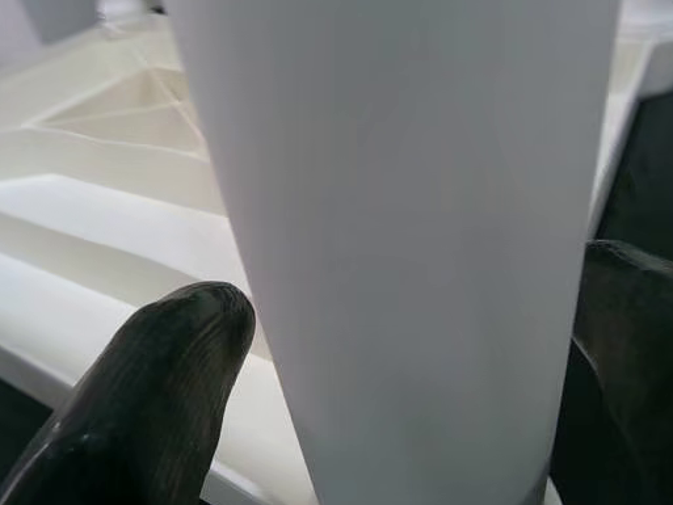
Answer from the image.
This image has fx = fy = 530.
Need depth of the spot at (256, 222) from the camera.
0.063m
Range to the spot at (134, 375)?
0.065m
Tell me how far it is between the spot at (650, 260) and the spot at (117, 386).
0.075m
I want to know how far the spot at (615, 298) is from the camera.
0.076m
